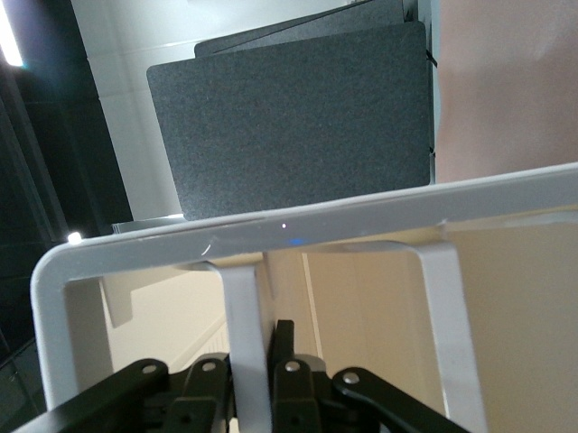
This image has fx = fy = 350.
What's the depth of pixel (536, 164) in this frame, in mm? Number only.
301
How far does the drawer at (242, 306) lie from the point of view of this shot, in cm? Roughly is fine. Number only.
12
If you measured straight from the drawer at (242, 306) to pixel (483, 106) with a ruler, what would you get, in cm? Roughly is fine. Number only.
37
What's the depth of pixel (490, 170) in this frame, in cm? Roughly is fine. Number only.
38
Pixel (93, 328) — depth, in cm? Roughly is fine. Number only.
13
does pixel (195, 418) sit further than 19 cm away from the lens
No.
